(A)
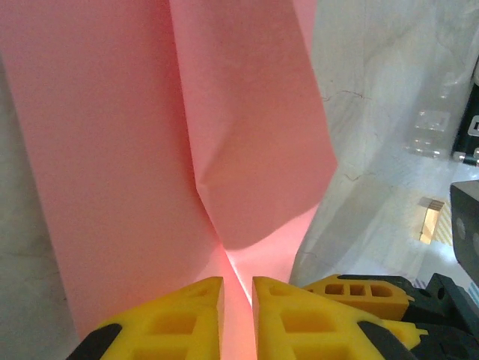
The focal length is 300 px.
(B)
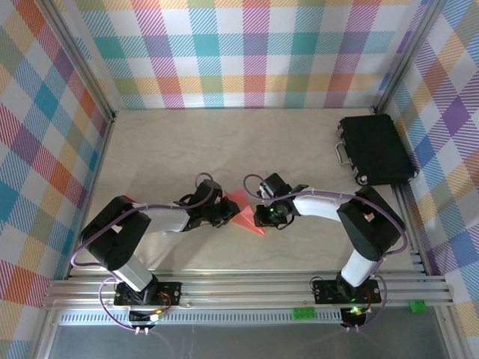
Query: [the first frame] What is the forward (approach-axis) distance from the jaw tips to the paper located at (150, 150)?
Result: 6 millimeters
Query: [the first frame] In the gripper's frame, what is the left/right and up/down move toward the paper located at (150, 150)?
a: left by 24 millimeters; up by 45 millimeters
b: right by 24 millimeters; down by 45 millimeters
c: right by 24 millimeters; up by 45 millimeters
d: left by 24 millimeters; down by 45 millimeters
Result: a
